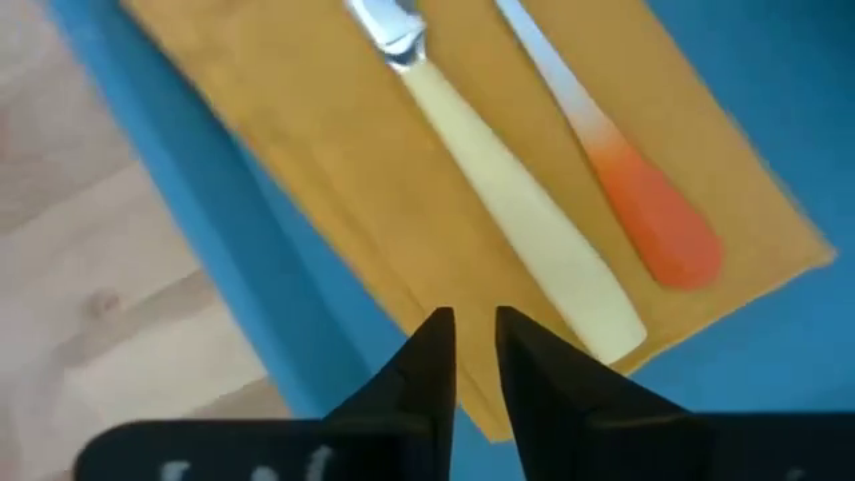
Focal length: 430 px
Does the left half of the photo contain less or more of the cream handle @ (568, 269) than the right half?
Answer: Less
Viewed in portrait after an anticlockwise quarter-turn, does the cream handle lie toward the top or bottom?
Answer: Top
